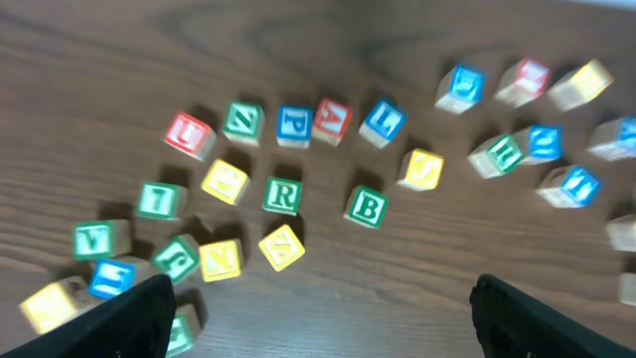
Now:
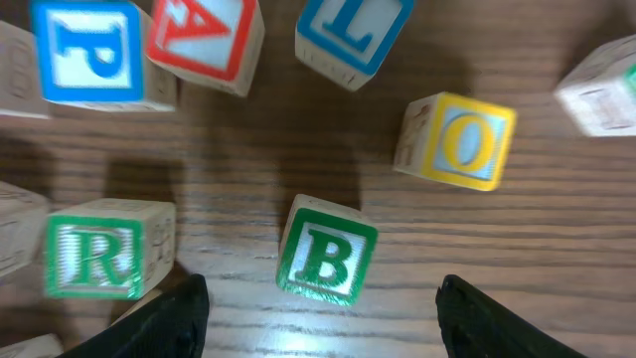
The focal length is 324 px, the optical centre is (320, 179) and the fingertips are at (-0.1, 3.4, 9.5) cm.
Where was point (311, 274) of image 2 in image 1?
[361, 213]
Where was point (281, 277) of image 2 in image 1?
[350, 213]
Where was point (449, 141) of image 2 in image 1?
[418, 168]
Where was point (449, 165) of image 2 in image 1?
[418, 177]
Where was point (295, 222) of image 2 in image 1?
[357, 191]
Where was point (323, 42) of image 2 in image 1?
[374, 127]
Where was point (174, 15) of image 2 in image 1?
[323, 114]
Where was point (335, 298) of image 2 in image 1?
[369, 224]
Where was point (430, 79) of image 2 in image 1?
[413, 145]
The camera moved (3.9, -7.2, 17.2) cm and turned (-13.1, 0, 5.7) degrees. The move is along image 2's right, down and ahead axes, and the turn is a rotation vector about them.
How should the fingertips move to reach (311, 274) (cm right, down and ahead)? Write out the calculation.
Same point in image 1: (361, 213)
Lens distortion: small
Without the rotation = (361, 213) rotated by (13.1, 0, -5.7) degrees = (361, 134)
Parallax in y = 134 - 274 = -140 px
Pixels from centre = 134 - 179 = -45 px
Depth = (focal length · move down - pixels from centre · move ahead) / parallax = (324 · (-7.2) - (-45) · 17.2) / (-140) = (-2332.8 - (-774)) / (-140) = -1558.8 / (-140) = 11.1 cm
Right of the camera = (x - centre x) · depth / focal length = (311 - 320) · 11.1 / 324 = -0.3 cm
Down from the camera = (y - centre y) · depth / focal length = (274 - 179) · 11.1 / 324 = 3.3 cm
Offset = (right, down, depth) - fingertips = (-0.3, 3.3, 11.1) - (-0.1, 3.4, 9.5) = (-0.2, -0.1, 1.6) cm
Between the fingers? maybe
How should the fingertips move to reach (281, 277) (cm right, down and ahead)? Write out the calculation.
Same point in image 1: (350, 213)
Lens distortion: small
Without the rotation = (350, 213) rotated by (13.1, 0, -5.7) degrees = (350, 136)
Parallax in y = 136 - 277 = -141 px
Pixels from centre = 136 - 179 = -43 px
Depth = (focal length · move down - pixels from centre · move ahead) / parallax = (324 · (-7.2) - (-43) · 17.2) / (-141) = (-2332.8 - (-739.6)) / (-141) = -1593.2 / (-141) = 11.3 cm
Right of the camera = (x - centre x) · depth / focal length = (281 - 320) · 11.3 / 324 = -1.4 cm
Down from the camera = (y - centre y) · depth / focal length = (277 - 179) · 11.3 / 324 = 3.4 cm
Offset = (right, down, depth) - fingertips = (-1.4, 3.4, 11.3) - (-0.1, 3.4, 9.5) = (-1.3, 0.0, 1.8) cm
Between the fingers? no
